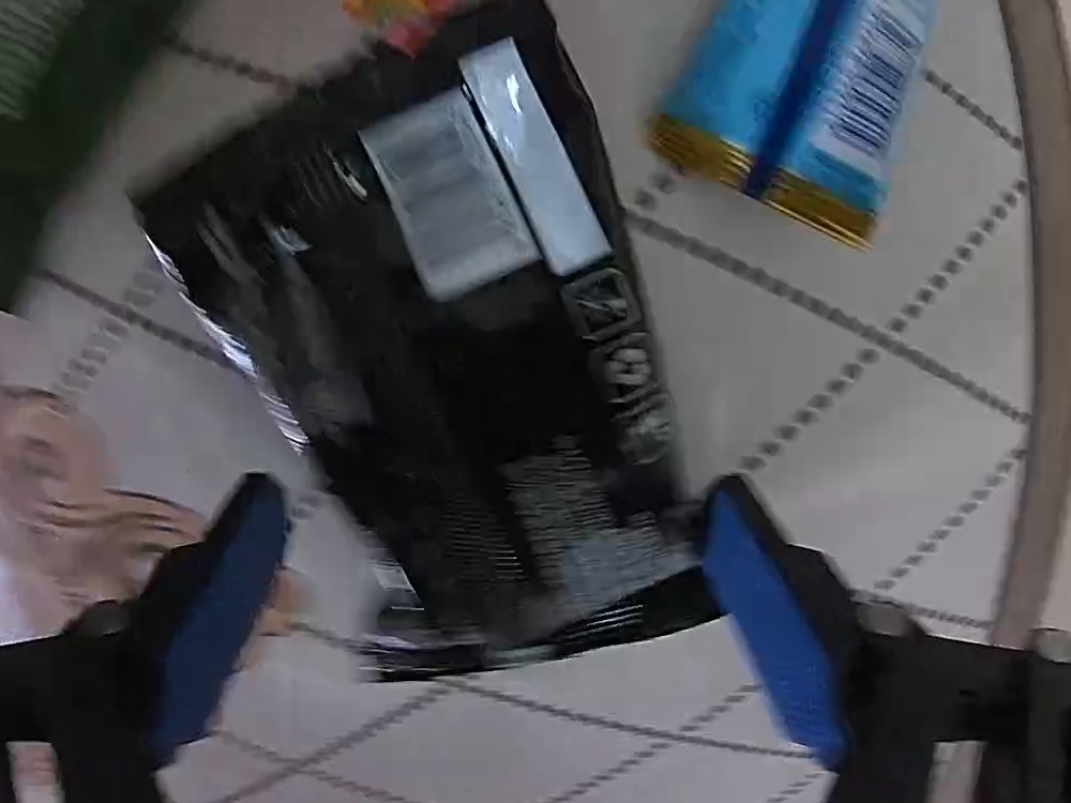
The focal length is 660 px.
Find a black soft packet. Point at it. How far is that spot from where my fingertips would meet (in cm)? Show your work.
Where the fingertips would meet: pixel (495, 491), depth ≈ 12.9 cm
Black soft packet: pixel (410, 252), depth ≈ 10.7 cm
Ahead = object depth - fingertip depth = 10.7 - 12.9 = -2.2 cm
Right of the fingertips ≈ -1.4 cm
Down from the fingertips ≈ -4.6 cm
Total distance = sqrt(ahead^2 + right^2 + down^2) = sqrt((-2.2)^2 + (-1.4)^2 + (-4.6)^2) = 5.3 cm
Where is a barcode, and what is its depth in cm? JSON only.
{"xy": [886, 54], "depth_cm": 10.3}
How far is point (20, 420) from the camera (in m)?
0.135
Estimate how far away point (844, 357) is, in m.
0.129
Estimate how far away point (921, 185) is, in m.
0.122
